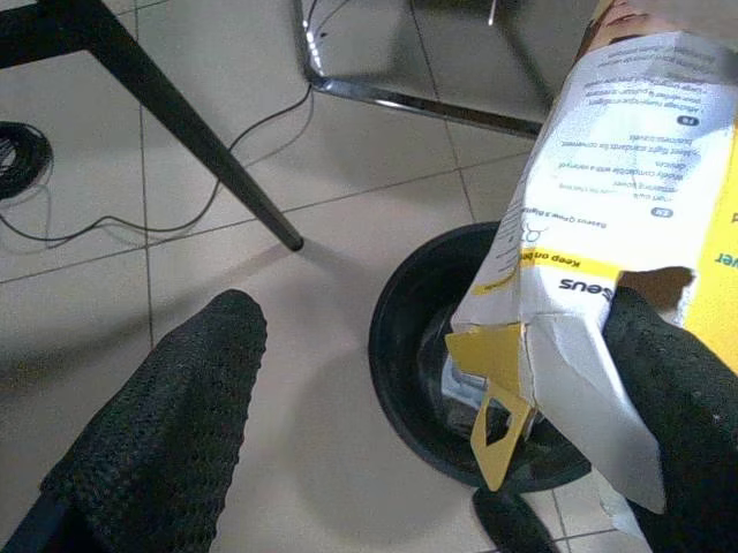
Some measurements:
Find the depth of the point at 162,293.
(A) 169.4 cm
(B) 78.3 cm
B

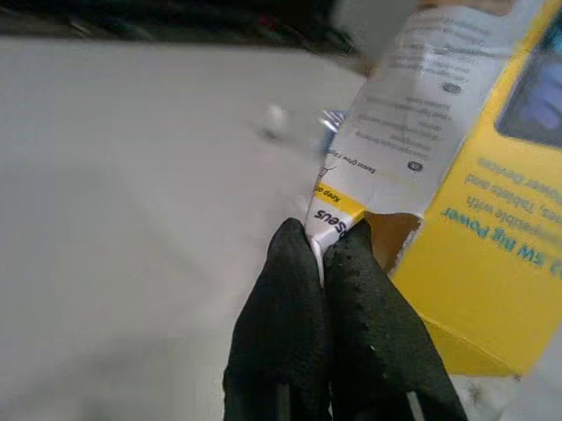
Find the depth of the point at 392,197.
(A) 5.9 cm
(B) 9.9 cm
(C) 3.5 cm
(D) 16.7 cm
B

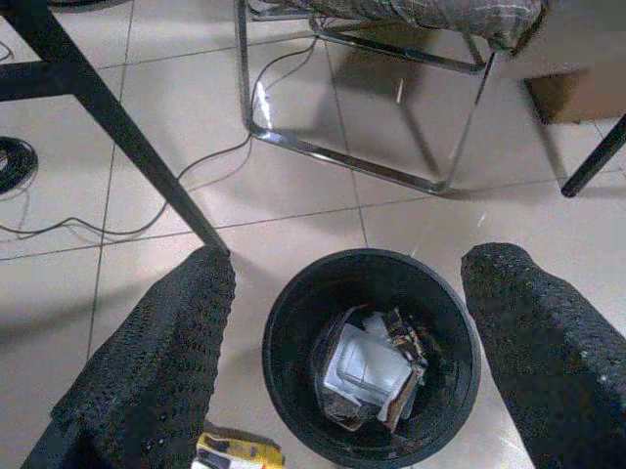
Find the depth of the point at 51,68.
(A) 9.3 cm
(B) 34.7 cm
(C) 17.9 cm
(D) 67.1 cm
B

